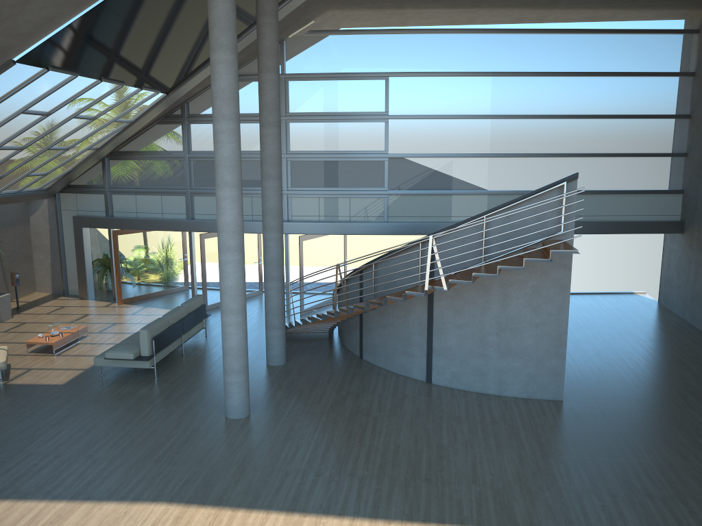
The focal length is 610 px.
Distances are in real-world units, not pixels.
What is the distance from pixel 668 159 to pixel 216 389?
11.8 metres

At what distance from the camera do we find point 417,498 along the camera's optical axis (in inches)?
278

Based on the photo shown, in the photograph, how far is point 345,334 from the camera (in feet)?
40.9

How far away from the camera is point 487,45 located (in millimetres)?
14061

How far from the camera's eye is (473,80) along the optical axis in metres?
14.2

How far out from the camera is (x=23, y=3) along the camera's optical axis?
24.4 ft

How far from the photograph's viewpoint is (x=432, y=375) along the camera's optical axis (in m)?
10.5

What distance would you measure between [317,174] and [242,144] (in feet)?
6.59

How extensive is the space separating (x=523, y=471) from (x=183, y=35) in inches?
355

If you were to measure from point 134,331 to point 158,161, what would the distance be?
14.7ft

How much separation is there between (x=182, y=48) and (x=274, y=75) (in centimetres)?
217

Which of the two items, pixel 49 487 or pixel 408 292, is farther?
pixel 408 292

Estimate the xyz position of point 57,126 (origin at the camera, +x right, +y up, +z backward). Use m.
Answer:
(-5.73, 2.67, -11.86)

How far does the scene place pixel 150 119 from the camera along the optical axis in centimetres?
1442

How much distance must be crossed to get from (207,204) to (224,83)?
7339 millimetres

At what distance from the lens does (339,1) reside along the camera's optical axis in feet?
42.8

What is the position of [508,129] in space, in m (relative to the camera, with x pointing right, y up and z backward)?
(3.72, 3.17, -14.39)

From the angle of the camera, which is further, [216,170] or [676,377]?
[676,377]

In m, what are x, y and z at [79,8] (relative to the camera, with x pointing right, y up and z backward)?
(-3.67, 3.45, -8.23)

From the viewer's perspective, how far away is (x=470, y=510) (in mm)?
6814

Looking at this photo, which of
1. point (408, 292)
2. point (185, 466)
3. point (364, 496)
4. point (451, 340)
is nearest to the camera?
point (364, 496)

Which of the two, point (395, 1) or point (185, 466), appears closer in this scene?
point (185, 466)

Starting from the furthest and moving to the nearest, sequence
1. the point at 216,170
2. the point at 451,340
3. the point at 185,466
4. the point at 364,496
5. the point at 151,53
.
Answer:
the point at 151,53 → the point at 451,340 → the point at 216,170 → the point at 185,466 → the point at 364,496
